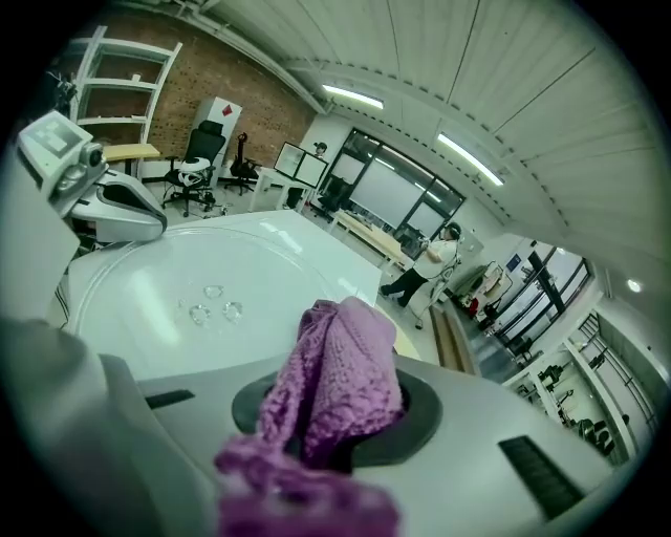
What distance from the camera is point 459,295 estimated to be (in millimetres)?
3531

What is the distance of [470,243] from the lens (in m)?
2.936

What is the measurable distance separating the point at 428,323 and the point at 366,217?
10.344 feet

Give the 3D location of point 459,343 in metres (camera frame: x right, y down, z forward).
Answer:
(2.175, 1.330, 2.304)

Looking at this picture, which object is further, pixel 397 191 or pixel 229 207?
pixel 397 191

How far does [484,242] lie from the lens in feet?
10.404

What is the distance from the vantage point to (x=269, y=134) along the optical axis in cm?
290.8

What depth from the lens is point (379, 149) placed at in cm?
355.9

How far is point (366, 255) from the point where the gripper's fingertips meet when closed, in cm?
376.9

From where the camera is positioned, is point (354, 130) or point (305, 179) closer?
point (305, 179)

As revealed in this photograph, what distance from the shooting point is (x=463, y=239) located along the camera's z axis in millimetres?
2968

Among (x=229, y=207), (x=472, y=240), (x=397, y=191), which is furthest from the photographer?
(x=397, y=191)

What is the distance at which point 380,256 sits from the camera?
4269 millimetres

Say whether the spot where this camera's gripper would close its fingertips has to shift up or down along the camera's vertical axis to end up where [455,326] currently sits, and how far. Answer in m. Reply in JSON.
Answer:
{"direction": "down", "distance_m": 1.119}

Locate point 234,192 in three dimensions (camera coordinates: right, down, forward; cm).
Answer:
(-207.7, -153.5, 260.5)

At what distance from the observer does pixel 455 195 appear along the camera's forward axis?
330.2 centimetres

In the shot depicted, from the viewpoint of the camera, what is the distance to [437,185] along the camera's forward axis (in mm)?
3397

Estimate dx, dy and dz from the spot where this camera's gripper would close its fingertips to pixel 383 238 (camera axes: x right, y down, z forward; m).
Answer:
(0.650, -0.516, 2.149)

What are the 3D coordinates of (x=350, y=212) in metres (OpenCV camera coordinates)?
(0.175, -0.899, 2.377)

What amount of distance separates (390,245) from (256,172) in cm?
306.9

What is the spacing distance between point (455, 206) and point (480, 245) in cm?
124.9

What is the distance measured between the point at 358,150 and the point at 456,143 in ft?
9.400

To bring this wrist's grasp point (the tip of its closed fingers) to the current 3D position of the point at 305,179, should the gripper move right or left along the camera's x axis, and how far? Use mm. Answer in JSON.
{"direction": "left", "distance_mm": 510}

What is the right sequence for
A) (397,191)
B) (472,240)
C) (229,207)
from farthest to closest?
1. (397,191)
2. (472,240)
3. (229,207)

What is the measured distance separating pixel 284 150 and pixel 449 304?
484.8cm

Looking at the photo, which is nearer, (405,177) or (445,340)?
(445,340)

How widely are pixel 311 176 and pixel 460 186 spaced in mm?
3581
